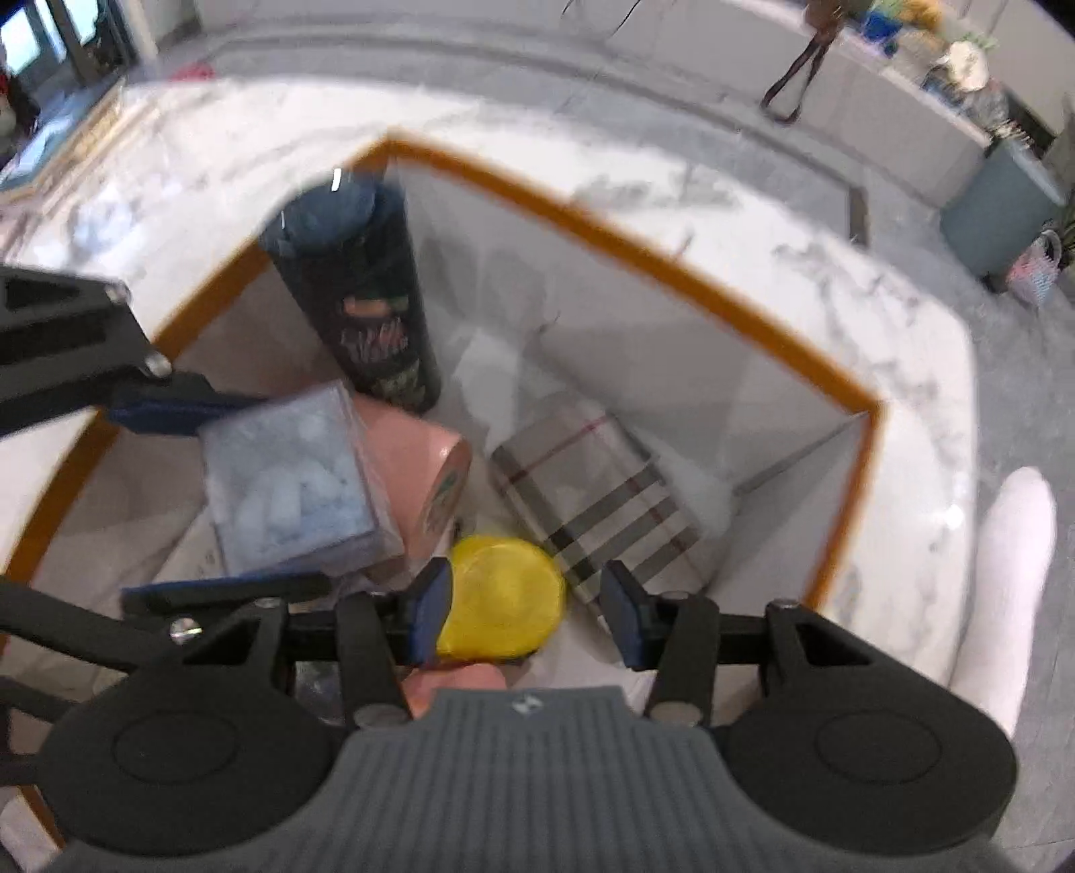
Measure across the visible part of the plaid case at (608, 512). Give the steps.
Real size ≈ 5.5 cm
Edges: (548, 553), (661, 476)
Size in pixels = √((661 - 548)² + (553 - 476)²) = 137 px
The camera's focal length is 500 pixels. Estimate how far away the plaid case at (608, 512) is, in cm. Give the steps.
Depth = focal length × real size / size in pixels = 500 × 5.5 / 137 = 20.1 cm
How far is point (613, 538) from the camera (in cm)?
18.6
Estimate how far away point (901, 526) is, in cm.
19.6
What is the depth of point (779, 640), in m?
0.073
